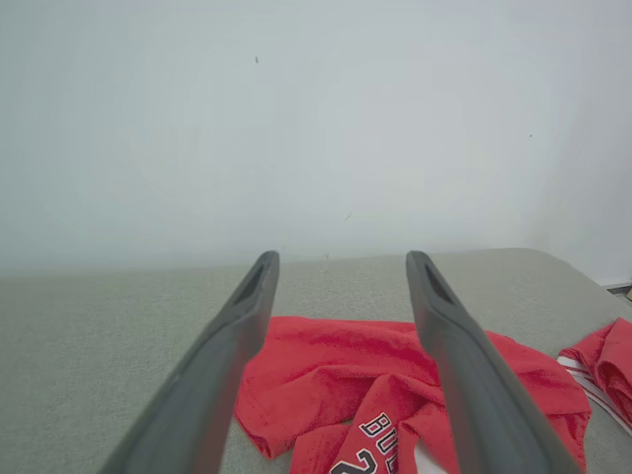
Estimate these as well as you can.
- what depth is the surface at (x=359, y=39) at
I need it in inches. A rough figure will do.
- 18 in
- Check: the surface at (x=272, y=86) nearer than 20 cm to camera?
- no
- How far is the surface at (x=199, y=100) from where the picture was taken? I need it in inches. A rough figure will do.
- 17 in
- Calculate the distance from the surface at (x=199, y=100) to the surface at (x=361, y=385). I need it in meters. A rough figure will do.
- 0.41 m
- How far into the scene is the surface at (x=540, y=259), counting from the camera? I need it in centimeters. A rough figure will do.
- 61 cm
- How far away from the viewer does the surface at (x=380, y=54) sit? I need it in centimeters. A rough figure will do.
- 48 cm
